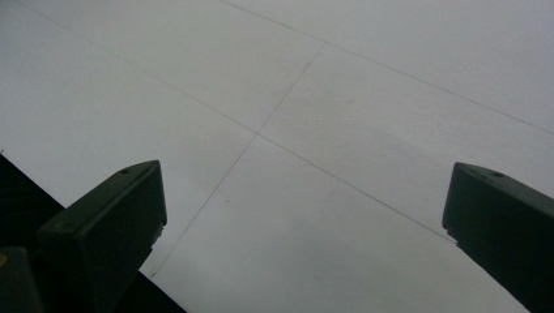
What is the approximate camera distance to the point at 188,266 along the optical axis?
0.165 m

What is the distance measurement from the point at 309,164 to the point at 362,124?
1.80 inches

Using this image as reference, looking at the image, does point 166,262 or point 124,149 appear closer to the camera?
point 166,262

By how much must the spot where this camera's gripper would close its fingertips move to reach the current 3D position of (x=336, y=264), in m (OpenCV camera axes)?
(0.024, 0.054, 0.045)

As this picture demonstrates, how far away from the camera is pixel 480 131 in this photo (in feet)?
0.587

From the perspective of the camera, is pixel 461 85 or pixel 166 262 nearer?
pixel 166 262

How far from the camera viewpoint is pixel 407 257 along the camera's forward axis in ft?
0.509

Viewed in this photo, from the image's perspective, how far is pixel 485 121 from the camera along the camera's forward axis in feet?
0.593

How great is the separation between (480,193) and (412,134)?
113 millimetres

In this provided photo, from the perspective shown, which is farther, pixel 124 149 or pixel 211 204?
pixel 124 149

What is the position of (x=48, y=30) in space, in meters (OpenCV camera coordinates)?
(-0.205, -0.113, 0.254)

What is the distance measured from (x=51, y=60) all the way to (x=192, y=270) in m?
0.219

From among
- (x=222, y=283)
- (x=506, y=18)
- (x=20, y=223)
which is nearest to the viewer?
(x=222, y=283)

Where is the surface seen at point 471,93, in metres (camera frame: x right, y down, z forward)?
(0.131, -0.042, 0.189)

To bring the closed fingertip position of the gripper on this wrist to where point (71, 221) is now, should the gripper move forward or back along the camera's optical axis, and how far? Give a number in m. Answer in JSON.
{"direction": "back", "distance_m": 0.054}

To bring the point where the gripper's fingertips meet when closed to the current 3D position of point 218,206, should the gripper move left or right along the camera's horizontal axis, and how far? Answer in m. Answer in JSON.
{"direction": "left", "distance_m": 0.045}

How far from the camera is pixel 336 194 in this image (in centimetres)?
17.2

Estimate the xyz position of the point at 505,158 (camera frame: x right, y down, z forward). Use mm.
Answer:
(138, 1, 171)

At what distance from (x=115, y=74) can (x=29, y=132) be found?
0.075 meters

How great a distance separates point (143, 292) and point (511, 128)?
0.244 m

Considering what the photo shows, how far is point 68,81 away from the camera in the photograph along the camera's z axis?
0.747ft

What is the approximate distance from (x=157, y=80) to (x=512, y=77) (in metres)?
0.254

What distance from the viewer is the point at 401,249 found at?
0.157 meters

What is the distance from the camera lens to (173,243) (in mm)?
170

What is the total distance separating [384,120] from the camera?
0.188 meters

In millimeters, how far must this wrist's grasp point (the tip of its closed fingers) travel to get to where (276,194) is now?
67

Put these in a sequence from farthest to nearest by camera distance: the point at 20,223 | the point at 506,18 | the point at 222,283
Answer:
the point at 506,18 > the point at 20,223 > the point at 222,283
